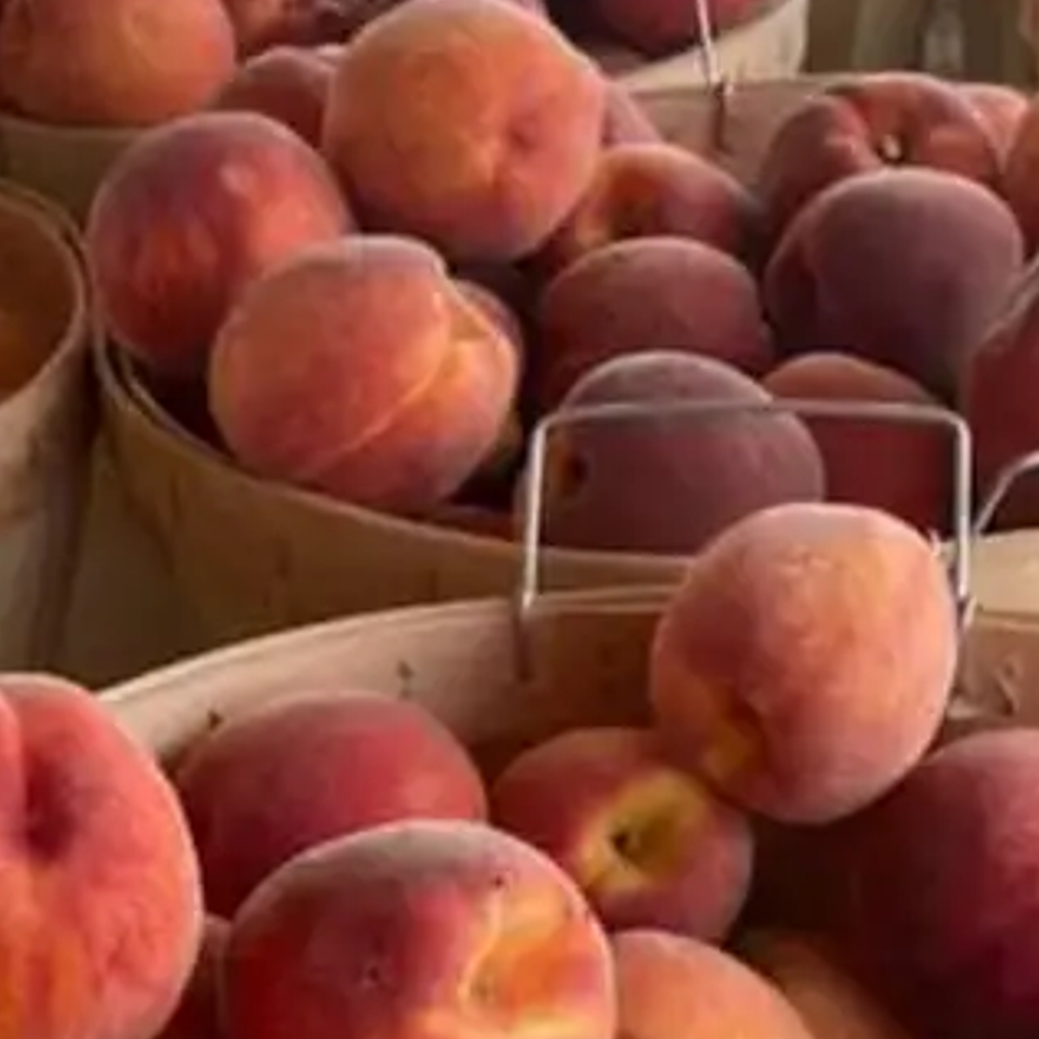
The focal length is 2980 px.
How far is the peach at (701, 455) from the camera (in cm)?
100.1
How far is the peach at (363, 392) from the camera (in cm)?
105.3
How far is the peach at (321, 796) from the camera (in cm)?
84.5
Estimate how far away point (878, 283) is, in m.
1.102
